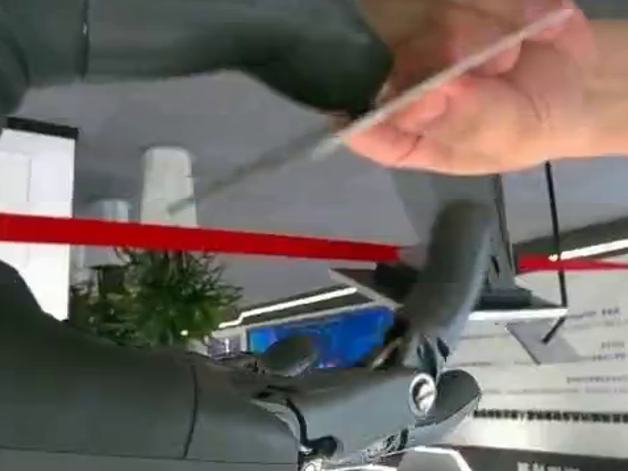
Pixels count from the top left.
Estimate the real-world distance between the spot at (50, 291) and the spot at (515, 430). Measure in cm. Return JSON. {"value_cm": 436}
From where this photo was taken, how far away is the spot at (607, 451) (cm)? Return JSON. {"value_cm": 443}
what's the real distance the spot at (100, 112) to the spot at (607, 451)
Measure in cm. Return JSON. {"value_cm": 447}
